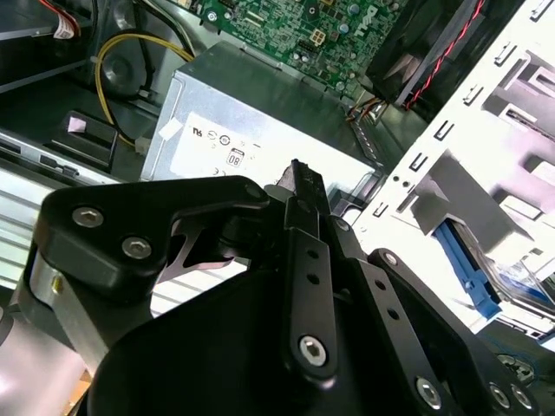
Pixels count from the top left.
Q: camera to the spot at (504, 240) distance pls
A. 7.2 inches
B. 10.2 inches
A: B. 10.2 inches
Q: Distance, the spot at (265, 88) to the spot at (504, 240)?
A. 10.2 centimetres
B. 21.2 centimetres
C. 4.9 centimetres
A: B. 21.2 centimetres
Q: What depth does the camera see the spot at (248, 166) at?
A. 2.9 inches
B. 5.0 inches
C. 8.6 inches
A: C. 8.6 inches
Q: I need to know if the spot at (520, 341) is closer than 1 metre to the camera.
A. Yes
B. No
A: B. No
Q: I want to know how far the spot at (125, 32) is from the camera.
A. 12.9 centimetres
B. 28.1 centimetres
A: B. 28.1 centimetres
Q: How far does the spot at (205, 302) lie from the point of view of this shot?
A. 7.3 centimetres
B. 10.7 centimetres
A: A. 7.3 centimetres
